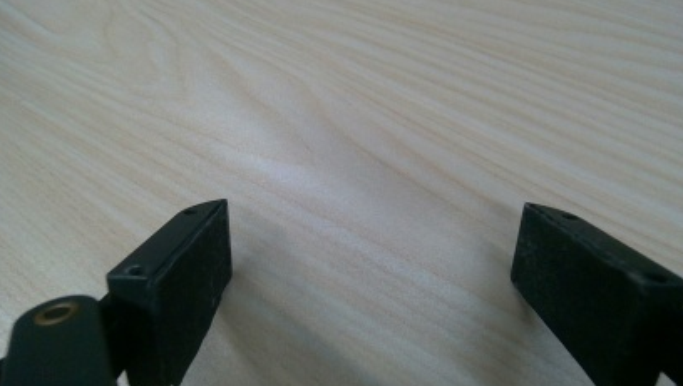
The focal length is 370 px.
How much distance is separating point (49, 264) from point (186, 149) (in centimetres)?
5.2

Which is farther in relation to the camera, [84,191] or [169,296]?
[84,191]

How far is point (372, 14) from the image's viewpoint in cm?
15.9

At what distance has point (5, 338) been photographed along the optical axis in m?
0.09

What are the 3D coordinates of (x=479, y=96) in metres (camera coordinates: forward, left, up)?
(0.136, -0.051, 0.036)

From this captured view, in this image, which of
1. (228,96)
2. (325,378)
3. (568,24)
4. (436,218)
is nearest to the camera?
(325,378)

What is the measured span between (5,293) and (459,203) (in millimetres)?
134

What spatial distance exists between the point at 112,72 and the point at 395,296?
13.5cm

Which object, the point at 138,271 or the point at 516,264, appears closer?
the point at 138,271

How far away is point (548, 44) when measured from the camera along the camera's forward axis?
15.0cm

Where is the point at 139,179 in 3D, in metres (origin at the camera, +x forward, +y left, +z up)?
(0.117, 0.066, 0.004)

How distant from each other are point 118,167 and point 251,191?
0.153 feet

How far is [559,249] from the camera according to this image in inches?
2.89

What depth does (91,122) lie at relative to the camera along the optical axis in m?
0.13

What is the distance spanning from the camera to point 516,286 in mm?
101

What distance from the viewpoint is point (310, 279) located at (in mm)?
102

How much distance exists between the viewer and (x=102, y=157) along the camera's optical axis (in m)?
0.12

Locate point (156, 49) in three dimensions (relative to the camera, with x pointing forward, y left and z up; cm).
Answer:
(14.7, 7.6, 5.9)

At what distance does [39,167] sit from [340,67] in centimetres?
11.1

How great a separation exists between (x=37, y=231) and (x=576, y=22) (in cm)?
21.6

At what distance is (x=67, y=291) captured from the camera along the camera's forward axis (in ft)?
0.33

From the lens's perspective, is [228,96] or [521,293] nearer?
[521,293]

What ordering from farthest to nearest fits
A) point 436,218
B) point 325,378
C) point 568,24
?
1. point 568,24
2. point 436,218
3. point 325,378
